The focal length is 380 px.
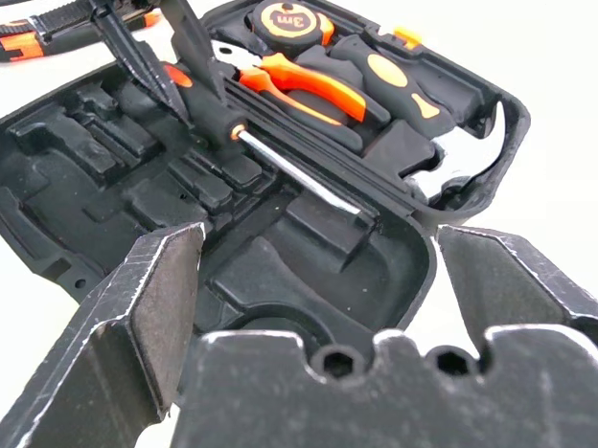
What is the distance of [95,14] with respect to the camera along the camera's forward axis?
7.75 inches

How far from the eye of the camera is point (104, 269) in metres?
0.192

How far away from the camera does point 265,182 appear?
22.2 cm

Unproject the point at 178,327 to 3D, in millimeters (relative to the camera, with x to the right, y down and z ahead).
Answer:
(-26, 23, 82)

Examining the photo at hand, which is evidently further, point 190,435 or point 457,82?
point 457,82

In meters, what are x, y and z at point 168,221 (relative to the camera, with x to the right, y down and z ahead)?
(-0.068, -0.001, 0.196)

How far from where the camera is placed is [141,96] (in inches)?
10.01

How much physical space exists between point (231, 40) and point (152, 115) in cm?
9.3

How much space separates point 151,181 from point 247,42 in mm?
148

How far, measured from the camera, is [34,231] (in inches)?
7.27

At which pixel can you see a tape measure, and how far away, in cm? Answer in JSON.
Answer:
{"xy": [282, 15], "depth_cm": 30.3}

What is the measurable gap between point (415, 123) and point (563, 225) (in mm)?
107

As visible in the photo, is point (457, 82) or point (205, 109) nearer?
point (205, 109)

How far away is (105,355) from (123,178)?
0.621 feet

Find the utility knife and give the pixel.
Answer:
(37, 39)

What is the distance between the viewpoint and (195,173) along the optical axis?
221 mm

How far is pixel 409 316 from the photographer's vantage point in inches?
6.91

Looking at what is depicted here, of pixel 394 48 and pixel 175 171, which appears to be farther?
pixel 394 48

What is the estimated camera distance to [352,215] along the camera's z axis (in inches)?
8.37
